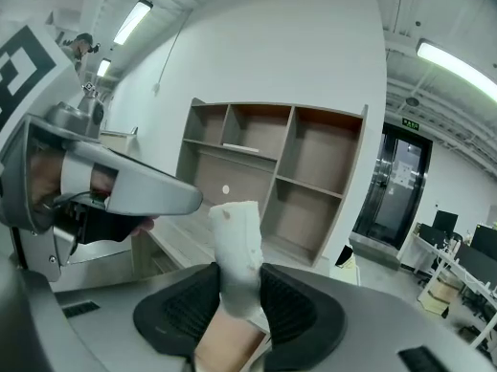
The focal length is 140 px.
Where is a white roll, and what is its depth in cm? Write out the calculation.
Pixel: (238, 253)
Edge pixels: (217, 263), (262, 257)
Apparent span = sqrt((262 - 217)^2 + (263 - 257)^2) = 45 px
Physical span: about 3.4 cm
Depth = focal length * physical span / apparent span = 140 * 3.4 / 45 = 10.6 cm
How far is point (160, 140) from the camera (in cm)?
119.3
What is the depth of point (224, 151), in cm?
79.3
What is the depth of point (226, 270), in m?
0.10
